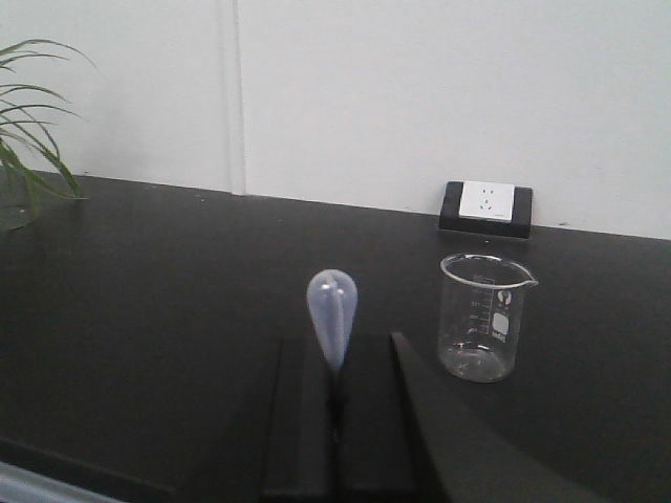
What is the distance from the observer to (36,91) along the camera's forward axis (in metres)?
1.185

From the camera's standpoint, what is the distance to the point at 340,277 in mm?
124

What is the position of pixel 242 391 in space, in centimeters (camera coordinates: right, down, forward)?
(-8.0, 13.4, 44.9)

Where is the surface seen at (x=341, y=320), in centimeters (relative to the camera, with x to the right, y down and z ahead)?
(0.1, 1.9, 11.7)

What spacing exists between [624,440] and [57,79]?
1.251 metres

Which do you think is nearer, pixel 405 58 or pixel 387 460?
pixel 387 460

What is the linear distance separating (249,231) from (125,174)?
49.2cm

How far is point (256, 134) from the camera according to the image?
106.2 cm

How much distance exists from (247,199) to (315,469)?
100.8 cm

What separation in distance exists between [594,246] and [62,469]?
0.780 m

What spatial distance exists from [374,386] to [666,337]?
0.579 m

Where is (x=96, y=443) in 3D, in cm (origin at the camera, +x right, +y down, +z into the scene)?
(-17.6, 15.3, 38.5)

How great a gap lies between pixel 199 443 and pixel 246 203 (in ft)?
2.238

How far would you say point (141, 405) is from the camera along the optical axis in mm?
429

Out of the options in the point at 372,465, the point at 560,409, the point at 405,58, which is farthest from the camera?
the point at 405,58

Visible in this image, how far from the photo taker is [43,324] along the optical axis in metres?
0.553

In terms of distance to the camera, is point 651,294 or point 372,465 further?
point 651,294

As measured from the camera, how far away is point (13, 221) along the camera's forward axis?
0.884 m

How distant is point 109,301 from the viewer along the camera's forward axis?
60.8 cm

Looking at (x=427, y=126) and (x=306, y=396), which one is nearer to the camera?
(x=306, y=396)

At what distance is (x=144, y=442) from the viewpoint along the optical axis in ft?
1.271

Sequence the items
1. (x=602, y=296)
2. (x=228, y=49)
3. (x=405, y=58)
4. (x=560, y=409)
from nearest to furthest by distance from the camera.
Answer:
(x=560, y=409)
(x=602, y=296)
(x=405, y=58)
(x=228, y=49)

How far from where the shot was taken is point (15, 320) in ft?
1.842
